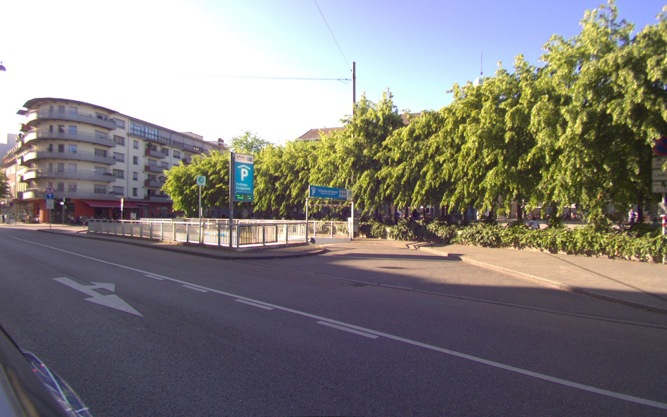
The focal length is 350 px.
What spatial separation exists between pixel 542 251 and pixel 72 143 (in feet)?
204

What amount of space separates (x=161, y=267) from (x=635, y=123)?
14.4 m

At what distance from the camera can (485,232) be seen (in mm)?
14764

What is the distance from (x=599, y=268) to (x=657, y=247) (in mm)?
2394

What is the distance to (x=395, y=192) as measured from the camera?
1765 cm

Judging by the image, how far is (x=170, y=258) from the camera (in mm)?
12650

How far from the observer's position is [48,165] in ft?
171

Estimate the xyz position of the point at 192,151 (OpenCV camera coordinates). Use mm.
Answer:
(-30367, -12157, 77596)

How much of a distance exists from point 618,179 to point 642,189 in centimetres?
240

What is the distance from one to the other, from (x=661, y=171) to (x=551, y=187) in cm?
274

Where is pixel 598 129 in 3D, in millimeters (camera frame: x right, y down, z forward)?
(8286, -2319, 10624)

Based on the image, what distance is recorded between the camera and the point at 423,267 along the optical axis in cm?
1052

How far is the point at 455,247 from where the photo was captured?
1514 cm

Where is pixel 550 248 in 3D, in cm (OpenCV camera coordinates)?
(827, 150, 1287)

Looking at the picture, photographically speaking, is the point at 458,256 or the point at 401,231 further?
the point at 401,231

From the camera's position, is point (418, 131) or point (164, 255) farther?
point (418, 131)

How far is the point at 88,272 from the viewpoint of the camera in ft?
29.3

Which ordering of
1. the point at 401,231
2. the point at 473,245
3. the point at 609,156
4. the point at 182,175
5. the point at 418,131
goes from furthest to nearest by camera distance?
the point at 182,175 → the point at 401,231 → the point at 418,131 → the point at 473,245 → the point at 609,156

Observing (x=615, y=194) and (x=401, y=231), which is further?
(x=401, y=231)

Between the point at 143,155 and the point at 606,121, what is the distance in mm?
69091

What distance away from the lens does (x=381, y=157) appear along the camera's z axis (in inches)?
754

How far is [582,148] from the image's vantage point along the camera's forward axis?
429 inches

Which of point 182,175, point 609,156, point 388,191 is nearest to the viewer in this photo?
point 609,156
